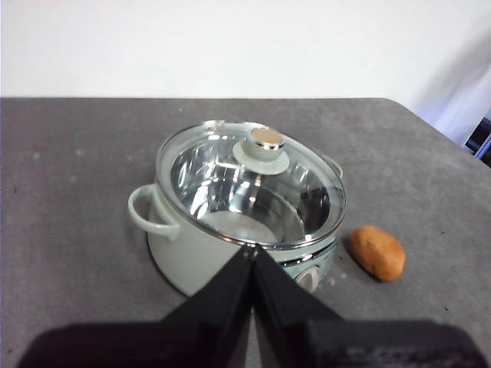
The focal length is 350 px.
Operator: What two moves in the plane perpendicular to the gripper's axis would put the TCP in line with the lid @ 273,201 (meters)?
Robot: right: 0.034; down: 0.140
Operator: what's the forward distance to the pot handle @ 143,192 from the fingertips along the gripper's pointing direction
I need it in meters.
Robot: 0.251
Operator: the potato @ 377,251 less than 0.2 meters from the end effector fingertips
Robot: nope
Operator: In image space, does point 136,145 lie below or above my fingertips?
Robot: above
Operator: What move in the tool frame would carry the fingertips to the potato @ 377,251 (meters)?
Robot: right: 0.185; down: 0.199; forward: 0.330
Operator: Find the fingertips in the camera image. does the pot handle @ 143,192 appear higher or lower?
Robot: higher
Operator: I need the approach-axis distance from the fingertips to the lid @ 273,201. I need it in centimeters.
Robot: 37.7
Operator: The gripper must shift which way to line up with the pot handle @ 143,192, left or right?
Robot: left
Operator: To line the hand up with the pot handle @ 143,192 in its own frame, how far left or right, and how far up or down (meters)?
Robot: left: 0.121; down: 0.074
